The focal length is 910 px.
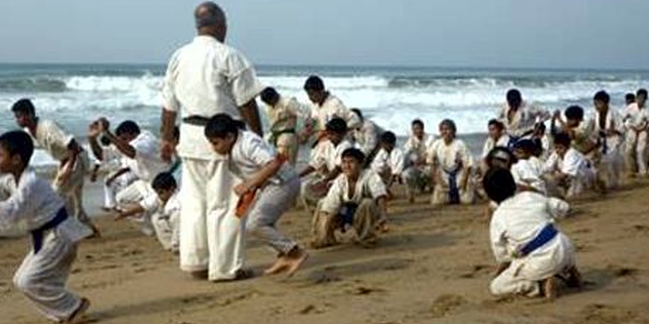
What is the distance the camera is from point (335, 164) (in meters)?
8.90

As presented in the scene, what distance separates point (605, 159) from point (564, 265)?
261 inches

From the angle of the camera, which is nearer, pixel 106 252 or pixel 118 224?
pixel 106 252

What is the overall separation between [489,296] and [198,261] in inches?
80.2

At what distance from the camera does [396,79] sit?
4427cm

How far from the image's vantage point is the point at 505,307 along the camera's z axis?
5.38 metres

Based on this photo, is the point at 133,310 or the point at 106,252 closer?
the point at 133,310

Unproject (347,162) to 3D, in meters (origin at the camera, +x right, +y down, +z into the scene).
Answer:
(0.19, 0.00, 7.55)

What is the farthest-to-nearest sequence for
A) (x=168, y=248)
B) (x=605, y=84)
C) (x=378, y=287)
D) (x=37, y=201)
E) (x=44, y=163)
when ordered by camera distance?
(x=605, y=84) > (x=44, y=163) > (x=168, y=248) > (x=378, y=287) > (x=37, y=201)

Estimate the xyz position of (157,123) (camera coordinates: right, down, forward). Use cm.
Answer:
(-447, -102, 2435)

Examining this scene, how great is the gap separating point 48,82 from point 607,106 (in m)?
26.6

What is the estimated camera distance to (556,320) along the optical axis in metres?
5.06

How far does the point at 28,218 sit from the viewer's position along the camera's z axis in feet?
16.6

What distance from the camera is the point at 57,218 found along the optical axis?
17.1 ft

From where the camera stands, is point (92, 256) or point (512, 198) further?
point (92, 256)

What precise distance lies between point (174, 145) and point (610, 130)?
753 centimetres

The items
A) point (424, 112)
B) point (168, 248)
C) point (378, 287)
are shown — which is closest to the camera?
point (378, 287)

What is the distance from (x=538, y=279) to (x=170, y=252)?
3687 millimetres

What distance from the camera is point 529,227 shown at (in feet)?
18.3

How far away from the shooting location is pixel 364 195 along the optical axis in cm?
761

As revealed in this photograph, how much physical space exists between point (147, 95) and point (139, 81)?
5752 mm

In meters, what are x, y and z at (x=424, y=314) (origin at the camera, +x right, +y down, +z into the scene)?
(0.58, 0.88, 5.30)

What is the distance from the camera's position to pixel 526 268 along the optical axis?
18.2 ft
